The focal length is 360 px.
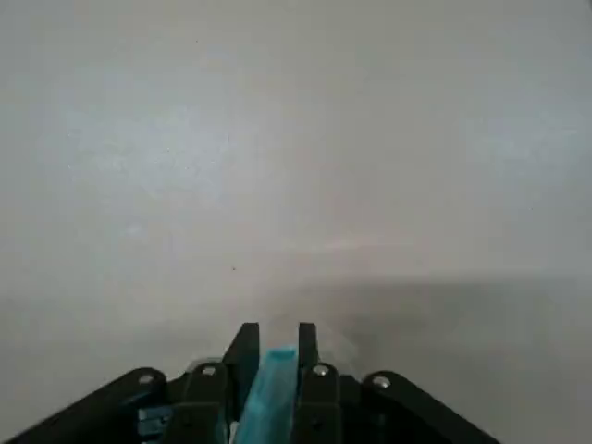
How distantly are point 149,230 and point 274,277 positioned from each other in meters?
0.10

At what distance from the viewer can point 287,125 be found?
0.26m

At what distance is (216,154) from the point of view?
0.840 ft

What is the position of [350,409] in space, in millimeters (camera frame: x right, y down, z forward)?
(15, 51, 99)

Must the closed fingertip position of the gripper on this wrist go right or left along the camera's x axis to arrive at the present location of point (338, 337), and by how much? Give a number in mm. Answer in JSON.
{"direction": "right", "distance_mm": 37}

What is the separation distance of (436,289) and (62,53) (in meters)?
0.32

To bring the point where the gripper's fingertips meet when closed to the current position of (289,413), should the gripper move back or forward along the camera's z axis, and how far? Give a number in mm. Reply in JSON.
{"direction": "back", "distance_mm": 28}

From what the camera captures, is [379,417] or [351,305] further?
[351,305]

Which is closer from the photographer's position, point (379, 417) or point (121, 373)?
point (379, 417)

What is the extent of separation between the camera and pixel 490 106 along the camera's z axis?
10.01 inches

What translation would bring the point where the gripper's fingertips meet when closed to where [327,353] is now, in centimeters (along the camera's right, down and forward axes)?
(3.0, 4.1, 10.2)

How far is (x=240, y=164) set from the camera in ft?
0.84

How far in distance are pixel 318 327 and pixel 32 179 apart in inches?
9.16

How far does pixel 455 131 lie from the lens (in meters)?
0.26

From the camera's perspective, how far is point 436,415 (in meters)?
0.09

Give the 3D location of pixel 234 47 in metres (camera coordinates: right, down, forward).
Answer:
(-0.045, -0.128, 0.255)

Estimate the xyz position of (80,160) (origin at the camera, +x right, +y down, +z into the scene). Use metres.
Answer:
(-0.157, -0.048, 0.257)

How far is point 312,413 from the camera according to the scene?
0.08 meters

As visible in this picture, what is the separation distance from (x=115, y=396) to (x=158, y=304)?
16.9 cm

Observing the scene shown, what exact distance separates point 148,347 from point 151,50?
0.21m

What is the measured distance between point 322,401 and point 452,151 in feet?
0.72

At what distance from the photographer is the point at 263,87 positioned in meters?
0.26

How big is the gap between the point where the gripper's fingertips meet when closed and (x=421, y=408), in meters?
0.08

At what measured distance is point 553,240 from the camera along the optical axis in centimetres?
25.5

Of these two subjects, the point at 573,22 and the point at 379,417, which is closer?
the point at 379,417
